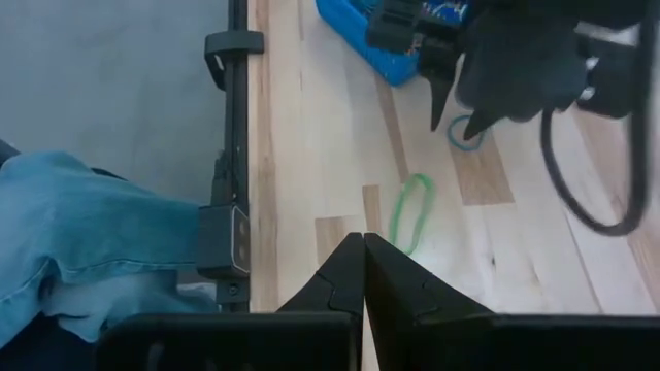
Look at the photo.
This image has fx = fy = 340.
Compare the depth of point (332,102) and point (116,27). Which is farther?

point (116,27)

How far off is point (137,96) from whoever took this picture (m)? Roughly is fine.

1.27 metres

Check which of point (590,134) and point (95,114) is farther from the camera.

point (95,114)

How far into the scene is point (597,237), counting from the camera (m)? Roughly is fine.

0.29 metres

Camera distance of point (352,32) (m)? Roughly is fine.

0.33 metres

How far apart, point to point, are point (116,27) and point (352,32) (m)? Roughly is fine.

1.50 metres

